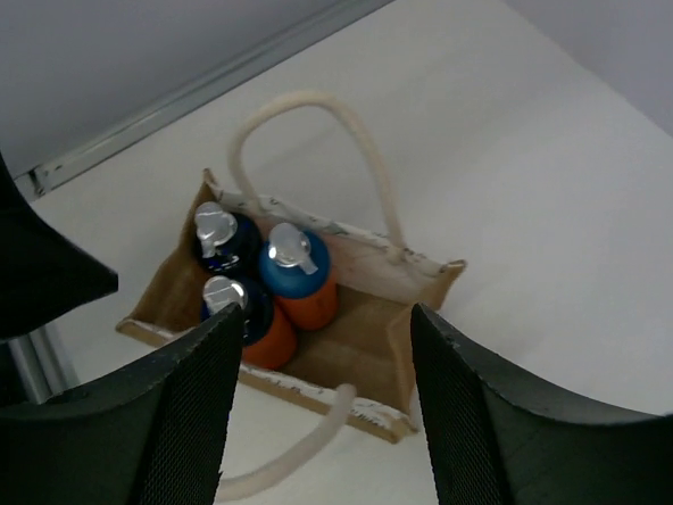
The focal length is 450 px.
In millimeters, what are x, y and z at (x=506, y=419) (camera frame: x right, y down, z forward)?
(26, 25, 67)

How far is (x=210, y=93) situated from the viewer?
0.608 m

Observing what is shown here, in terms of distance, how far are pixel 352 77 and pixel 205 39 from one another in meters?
0.226

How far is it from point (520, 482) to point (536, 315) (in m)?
0.426

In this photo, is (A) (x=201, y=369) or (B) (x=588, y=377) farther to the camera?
(B) (x=588, y=377)

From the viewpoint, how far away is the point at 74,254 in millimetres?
237

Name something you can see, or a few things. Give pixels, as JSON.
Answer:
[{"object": "white rope handle", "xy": [362, 139]}]

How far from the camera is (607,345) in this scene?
43.4 centimetres

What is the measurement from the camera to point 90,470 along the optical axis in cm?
5.6

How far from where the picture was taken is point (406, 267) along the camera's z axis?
32.9 cm

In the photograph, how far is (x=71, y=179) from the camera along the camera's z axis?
568 millimetres

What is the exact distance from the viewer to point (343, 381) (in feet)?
1.408

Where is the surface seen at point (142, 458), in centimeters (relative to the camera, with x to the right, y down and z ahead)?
(-3.1, 3.3, 7.0)

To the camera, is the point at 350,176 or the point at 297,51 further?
the point at 297,51

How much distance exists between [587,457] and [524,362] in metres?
0.422

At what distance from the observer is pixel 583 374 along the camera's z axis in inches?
16.73

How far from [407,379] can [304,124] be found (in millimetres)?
353
